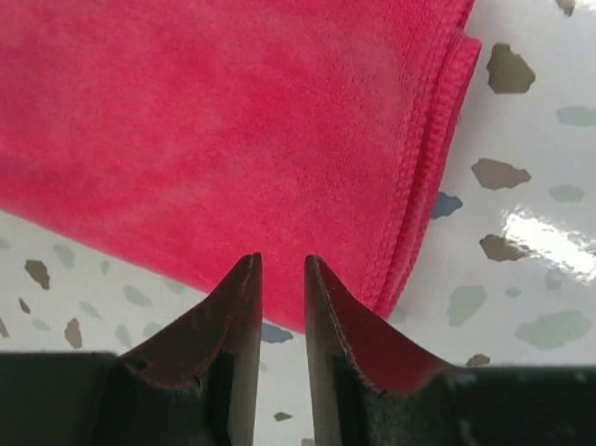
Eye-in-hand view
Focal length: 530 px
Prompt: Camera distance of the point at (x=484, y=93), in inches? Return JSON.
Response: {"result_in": 8}

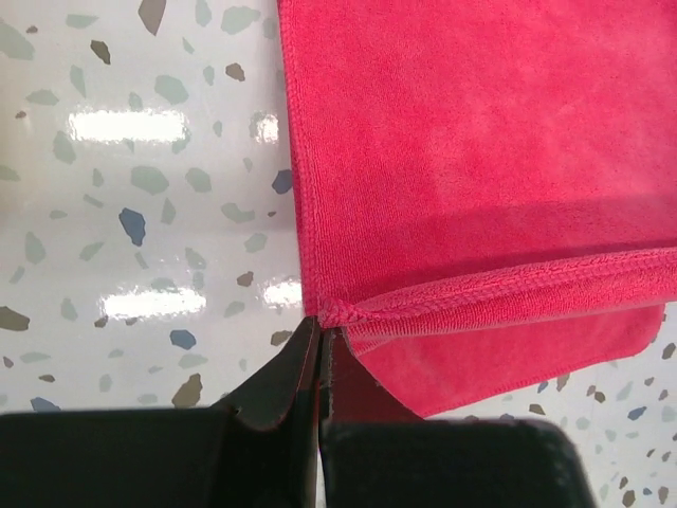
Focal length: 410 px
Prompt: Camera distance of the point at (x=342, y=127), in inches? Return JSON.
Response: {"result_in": 8}

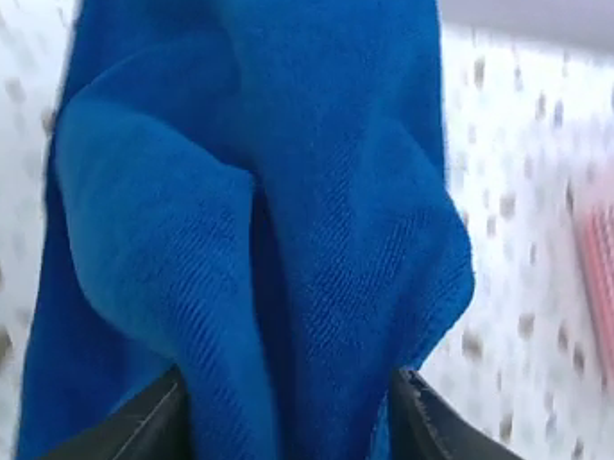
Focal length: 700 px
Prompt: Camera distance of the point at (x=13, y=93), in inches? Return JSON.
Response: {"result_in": 19}

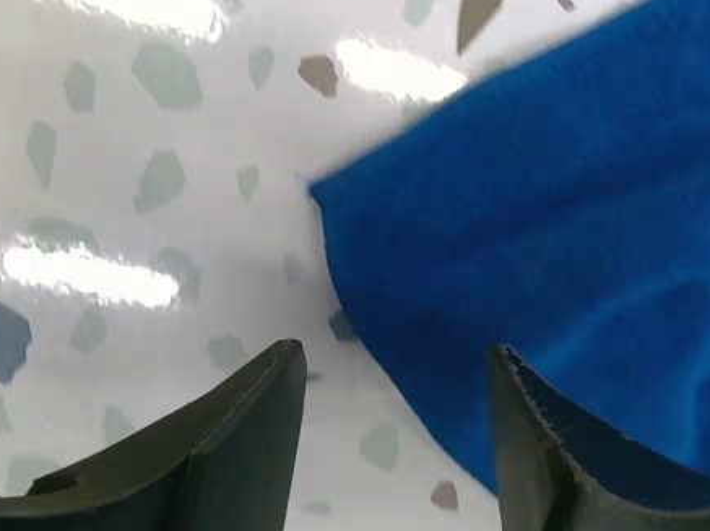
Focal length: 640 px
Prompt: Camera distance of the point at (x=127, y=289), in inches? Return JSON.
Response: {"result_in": 7}

